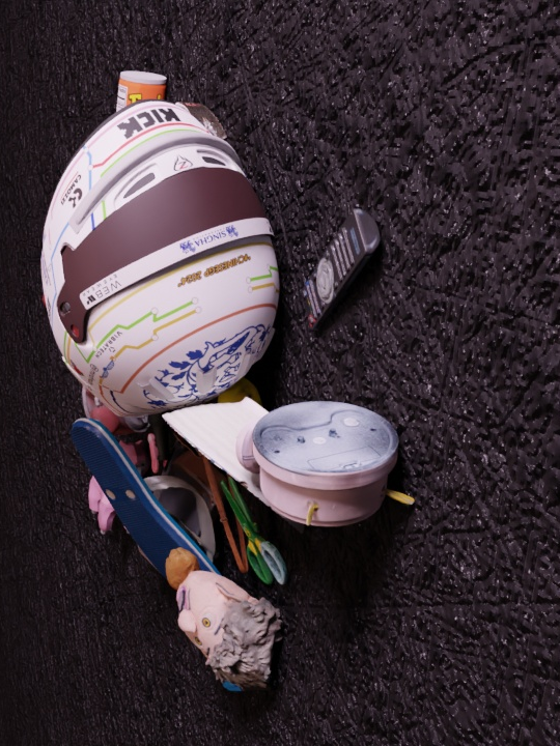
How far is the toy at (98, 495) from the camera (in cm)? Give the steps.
Edge pixels: (137, 443), (101, 534)
Physical size across the view ≈ 14.7 cm
Apparent size = √((137 − 101)² + (534 − 443)²) = 98 px
Focal length ≈ 950 px
Depth = focal length × physical size / apparent size = 950 × 14.7 / 98 = 142.5 cm
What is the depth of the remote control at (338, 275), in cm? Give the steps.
Edge pixels: (376, 222), (308, 322)
Physical size across the view ≈ 10.7 cm
Apparent size = √((376 − 308)² + (322 − 222)²) = 121 px
Depth = focal length × physical size / apparent size = 950 × 10.7 / 121 = 84.0 cm
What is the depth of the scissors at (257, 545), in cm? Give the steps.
Edge pixels: (220, 482), (282, 585)
Physical size across the view ≈ 12.6 cm
Apparent size = √((282 − 220)² + (585 − 482)²) = 120 px
Depth = focal length × physical size / apparent size = 950 × 12.6 / 120 = 99.8 cm
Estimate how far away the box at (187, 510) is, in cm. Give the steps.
Edge pixels: (144, 477), (216, 557)
Physical size across the view ≈ 13.7 cm
Apparent size = √((216 − 144)² + (557 − 477)²) = 108 px
Depth = focal length × physical size / apparent size = 950 × 13.7 / 108 = 120.5 cm
